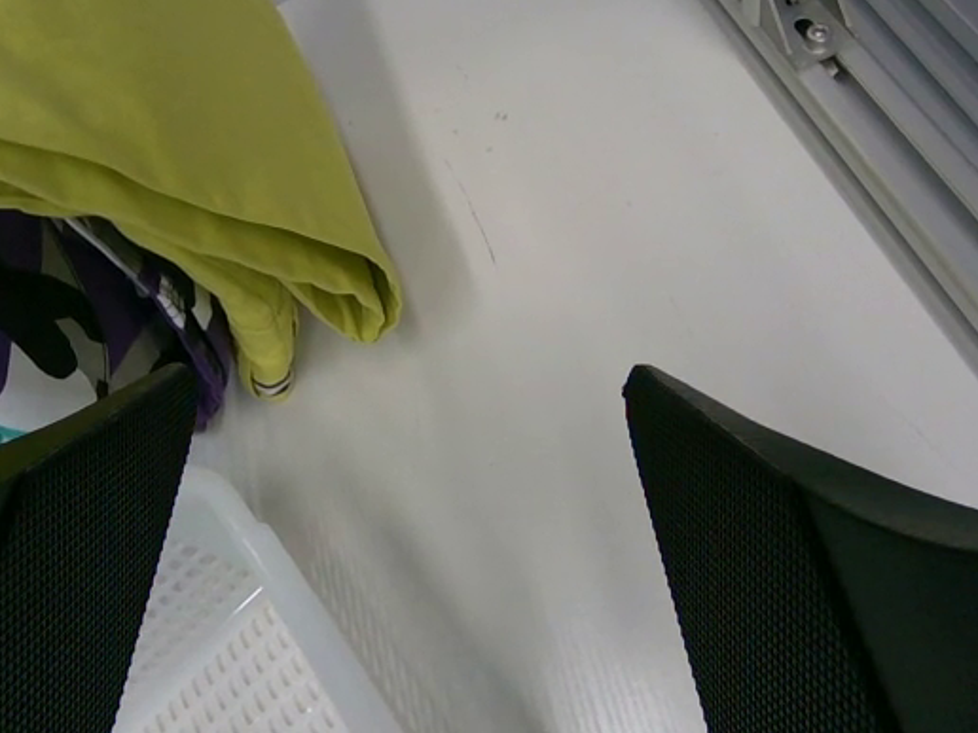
From the lens, the yellow cloth located at column 54, row 42 is about 23.9 cm away.
Relative to the gripper, the yellow cloth located at column 54, row 42 is on the left.
